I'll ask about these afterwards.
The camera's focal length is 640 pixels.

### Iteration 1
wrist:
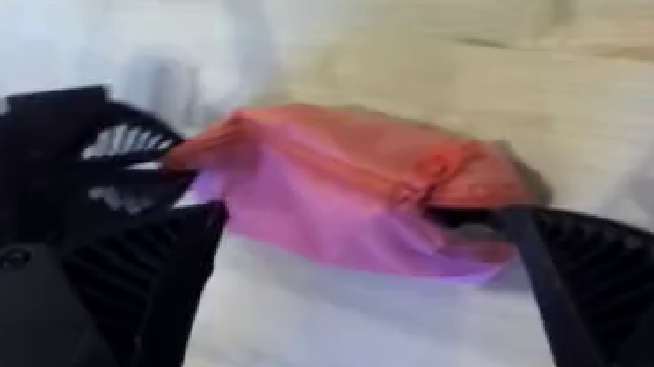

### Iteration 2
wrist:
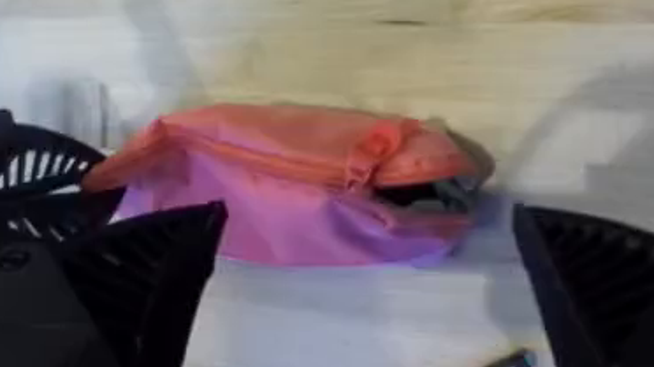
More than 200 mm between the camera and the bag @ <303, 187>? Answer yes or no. yes
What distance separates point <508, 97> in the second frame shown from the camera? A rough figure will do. 353 mm
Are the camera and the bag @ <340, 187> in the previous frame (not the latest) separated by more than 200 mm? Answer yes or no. yes
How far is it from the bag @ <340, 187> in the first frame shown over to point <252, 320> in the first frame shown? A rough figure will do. 168 mm
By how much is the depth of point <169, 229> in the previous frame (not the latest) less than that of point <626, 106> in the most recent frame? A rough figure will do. 162 mm
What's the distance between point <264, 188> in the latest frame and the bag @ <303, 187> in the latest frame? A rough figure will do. 26 mm
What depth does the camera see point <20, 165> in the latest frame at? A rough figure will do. 348 mm
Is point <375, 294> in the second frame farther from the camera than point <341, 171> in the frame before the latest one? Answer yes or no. yes
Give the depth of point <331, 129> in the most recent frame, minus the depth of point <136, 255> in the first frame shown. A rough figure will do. 169 mm
